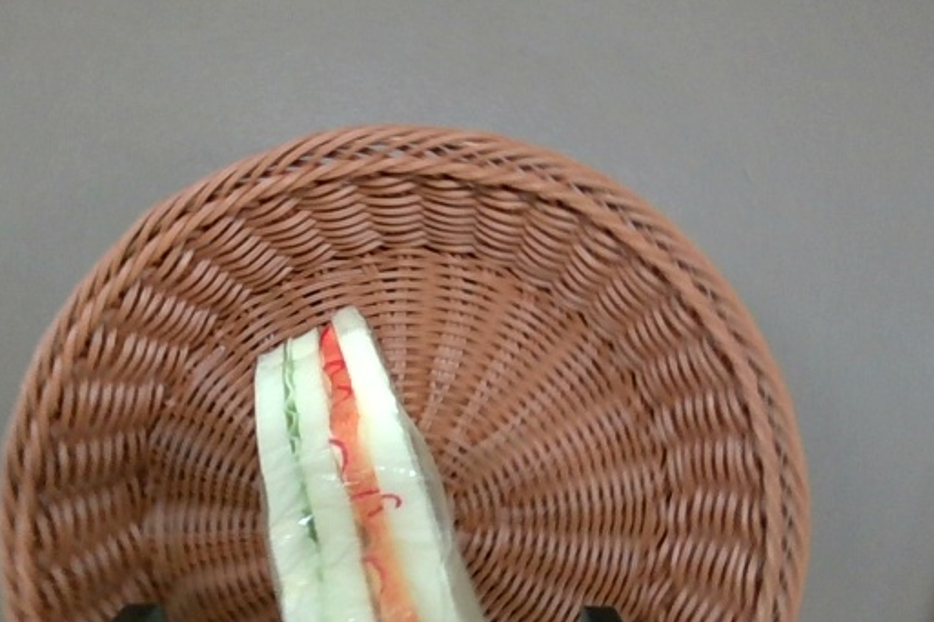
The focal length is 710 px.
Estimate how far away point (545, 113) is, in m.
0.299
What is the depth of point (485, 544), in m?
0.298
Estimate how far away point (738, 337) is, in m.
0.250
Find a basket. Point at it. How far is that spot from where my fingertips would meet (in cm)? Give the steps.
Where the fingertips would meet: pixel (376, 619), depth ≈ 16.3 cm
Basket: pixel (592, 388), depth ≈ 29.3 cm
Ahead = object depth - fingertip depth = 29.3 - 16.3 = 13.0 cm
Right of the fingertips ≈ 8.0 cm
Down from the fingertips ≈ -5.4 cm
Straight-line distance = √(ahead² + right² + down²) = √(13.0² + 8.0² + (-5.4)²) = 16.2 cm
